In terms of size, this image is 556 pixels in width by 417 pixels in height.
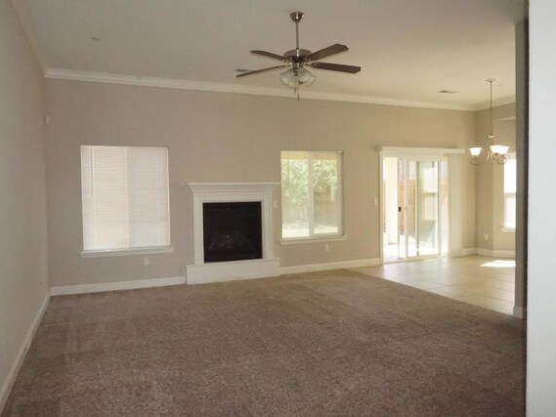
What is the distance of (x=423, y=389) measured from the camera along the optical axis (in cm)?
292

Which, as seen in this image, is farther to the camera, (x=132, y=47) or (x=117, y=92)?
(x=117, y=92)

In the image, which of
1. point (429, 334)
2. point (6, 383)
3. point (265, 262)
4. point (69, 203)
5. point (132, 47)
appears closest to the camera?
point (6, 383)

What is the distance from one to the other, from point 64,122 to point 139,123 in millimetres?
1007

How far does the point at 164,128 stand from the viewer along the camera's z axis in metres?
6.24

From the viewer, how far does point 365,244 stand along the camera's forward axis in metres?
7.93

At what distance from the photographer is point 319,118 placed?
738cm

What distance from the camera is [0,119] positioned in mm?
2902

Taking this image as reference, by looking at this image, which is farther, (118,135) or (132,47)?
(118,135)

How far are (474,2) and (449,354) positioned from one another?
10.6ft

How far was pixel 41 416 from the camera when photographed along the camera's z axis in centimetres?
256

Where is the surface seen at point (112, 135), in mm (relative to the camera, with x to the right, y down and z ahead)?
(-2391, -1061, 5910)

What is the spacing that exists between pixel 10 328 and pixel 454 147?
27.9ft

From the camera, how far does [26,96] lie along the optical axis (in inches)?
161

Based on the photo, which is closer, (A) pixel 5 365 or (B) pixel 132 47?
(A) pixel 5 365

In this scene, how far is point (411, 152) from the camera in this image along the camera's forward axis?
8277 millimetres

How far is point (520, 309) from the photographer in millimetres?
4595

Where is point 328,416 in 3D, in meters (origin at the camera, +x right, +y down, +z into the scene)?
(0.31, 1.28, 2.56)

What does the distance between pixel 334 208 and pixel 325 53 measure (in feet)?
14.7

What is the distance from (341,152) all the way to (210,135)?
2.51 metres

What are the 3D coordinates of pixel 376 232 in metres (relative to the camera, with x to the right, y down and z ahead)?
(1.90, 0.47, 8.02)

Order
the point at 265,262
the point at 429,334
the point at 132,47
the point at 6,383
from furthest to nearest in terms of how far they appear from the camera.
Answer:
the point at 265,262
the point at 132,47
the point at 429,334
the point at 6,383

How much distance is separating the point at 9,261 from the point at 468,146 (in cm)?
877
